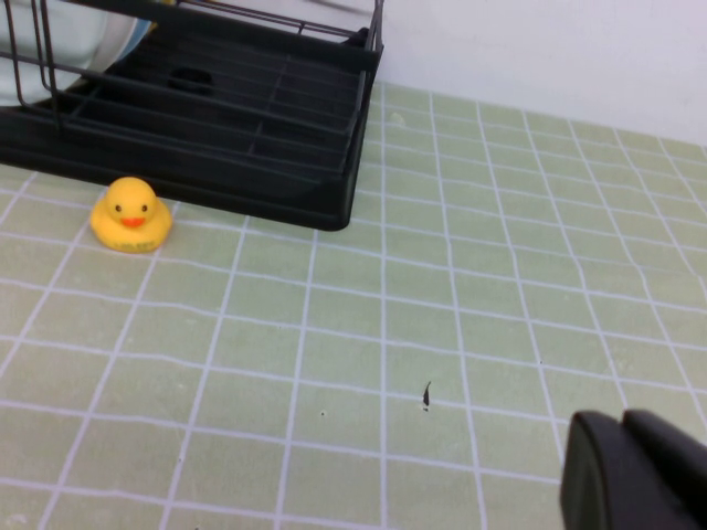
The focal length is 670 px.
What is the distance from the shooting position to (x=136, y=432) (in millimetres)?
326

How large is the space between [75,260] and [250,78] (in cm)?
25.7

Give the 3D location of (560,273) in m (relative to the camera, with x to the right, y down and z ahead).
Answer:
(0.153, -0.005, 0.493)

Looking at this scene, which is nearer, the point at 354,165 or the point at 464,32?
the point at 354,165

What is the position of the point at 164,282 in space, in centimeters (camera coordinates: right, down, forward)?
(-11.3, 0.2, 40.4)

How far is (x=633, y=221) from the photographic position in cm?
56.9

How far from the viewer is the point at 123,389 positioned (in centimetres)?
34.3

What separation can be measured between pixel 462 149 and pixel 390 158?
0.08 meters

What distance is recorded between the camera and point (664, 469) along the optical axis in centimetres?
9.6

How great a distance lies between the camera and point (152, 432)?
328 mm

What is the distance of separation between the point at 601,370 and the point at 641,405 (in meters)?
0.03

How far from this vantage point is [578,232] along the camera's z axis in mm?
539

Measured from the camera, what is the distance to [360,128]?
1.505ft

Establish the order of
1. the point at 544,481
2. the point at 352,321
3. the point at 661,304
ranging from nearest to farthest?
the point at 544,481 < the point at 352,321 < the point at 661,304

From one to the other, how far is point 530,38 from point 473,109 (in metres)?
0.09

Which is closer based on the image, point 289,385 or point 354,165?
point 289,385

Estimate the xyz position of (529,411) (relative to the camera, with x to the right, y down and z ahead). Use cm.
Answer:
(10.3, 7.6, 38.8)

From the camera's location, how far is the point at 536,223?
1.758 feet

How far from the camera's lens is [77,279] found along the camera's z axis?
1.283 ft

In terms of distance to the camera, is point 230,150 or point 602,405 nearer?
point 602,405

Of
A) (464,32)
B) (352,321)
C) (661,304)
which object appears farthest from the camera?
(464,32)

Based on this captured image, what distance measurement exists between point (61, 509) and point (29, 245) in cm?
17.7

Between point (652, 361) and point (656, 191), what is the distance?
0.23 meters
